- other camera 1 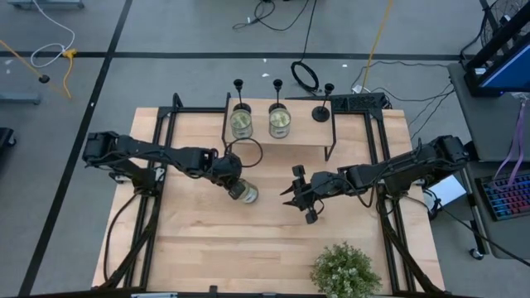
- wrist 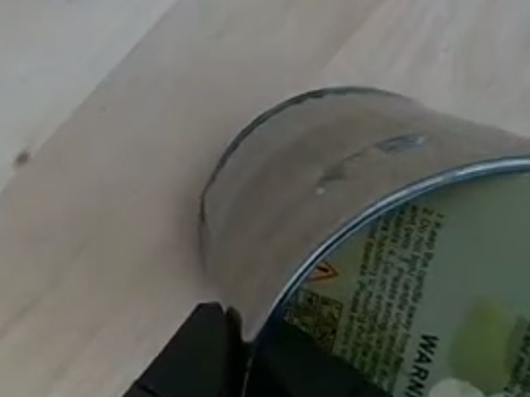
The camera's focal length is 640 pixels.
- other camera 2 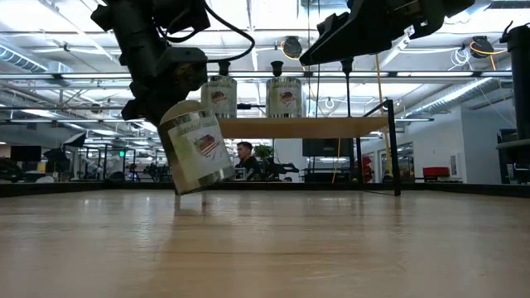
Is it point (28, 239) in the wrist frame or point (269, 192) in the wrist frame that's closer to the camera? Point (269, 192) in the wrist frame.
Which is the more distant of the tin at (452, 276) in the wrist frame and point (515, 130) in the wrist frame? Point (515, 130) in the wrist frame.
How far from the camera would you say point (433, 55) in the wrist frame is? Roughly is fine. 22 centimetres.
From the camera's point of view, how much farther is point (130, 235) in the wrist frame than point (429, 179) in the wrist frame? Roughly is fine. 9 centimetres.
